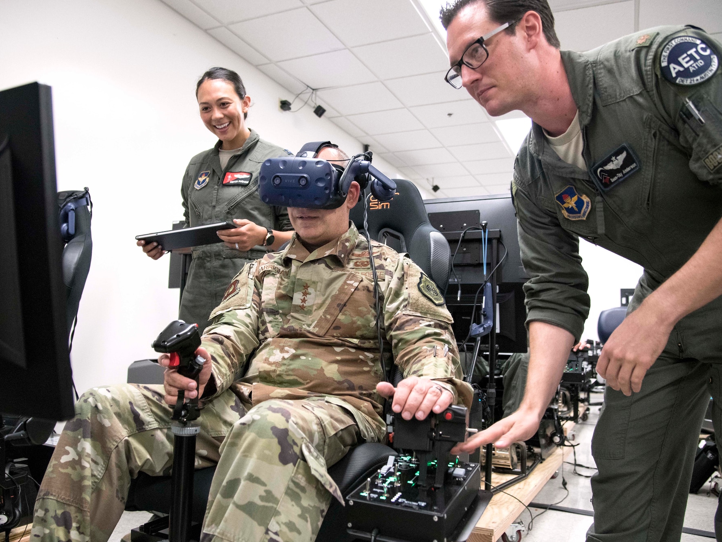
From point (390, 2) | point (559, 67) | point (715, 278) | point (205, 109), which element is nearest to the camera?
point (715, 278)

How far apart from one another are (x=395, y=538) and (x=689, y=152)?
0.84m

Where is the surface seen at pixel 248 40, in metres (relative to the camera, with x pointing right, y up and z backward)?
(-0.81, 1.67, -4.14)

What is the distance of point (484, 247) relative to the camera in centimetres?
224

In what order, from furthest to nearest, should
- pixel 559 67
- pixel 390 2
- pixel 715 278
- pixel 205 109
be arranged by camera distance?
1. pixel 390 2
2. pixel 205 109
3. pixel 559 67
4. pixel 715 278

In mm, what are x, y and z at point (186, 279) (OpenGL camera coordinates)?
(-805, -39, -2629)

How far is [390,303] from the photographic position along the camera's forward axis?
1487mm

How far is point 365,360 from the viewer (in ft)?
4.83

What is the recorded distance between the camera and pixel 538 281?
4.21 feet

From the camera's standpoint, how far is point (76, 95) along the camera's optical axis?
305cm

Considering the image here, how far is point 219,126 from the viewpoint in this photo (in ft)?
7.36

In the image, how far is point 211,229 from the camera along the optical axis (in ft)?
5.57

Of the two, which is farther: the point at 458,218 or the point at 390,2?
the point at 390,2

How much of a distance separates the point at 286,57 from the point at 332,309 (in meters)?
3.43

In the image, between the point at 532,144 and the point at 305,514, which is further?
the point at 532,144

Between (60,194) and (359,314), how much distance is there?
1219 millimetres

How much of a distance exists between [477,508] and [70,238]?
153 cm

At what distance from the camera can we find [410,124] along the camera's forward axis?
5.83m

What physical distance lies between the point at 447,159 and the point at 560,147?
5.99 m

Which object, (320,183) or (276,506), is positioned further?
(320,183)

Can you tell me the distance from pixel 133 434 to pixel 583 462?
9.85 feet

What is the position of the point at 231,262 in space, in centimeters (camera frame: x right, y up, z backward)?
(-49, 3, -214)

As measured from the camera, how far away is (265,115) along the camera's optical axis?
4738mm
